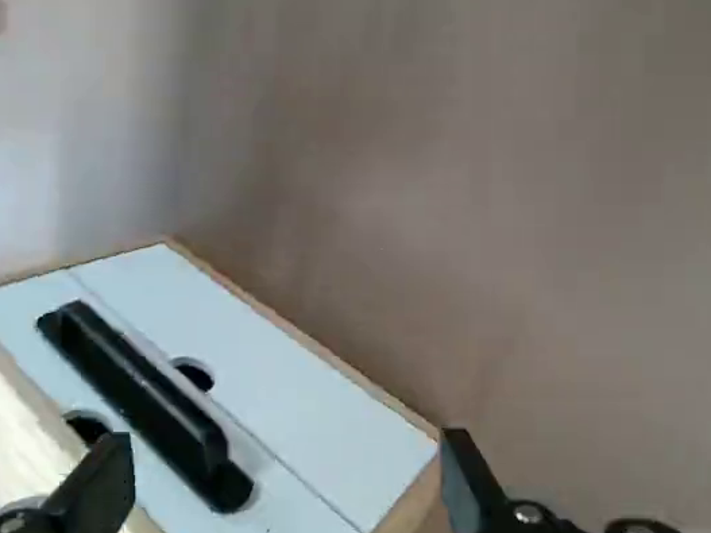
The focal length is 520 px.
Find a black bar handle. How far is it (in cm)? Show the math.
Pixel: (166, 417)
Edge pixels: (130, 422), (170, 382)
Apparent span = √((170 − 130)² + (422 − 382)²) = 57 px
Real span ≈ 3.3 cm
Distance from the camera = focal length × real span ÷ apparent span = 520 × 3.3 ÷ 57 = 30.1 cm
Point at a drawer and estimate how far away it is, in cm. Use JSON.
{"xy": [332, 451], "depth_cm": 33.5}
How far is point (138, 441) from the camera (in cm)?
31.0
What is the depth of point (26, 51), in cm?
65.1
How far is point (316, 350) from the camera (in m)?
0.420
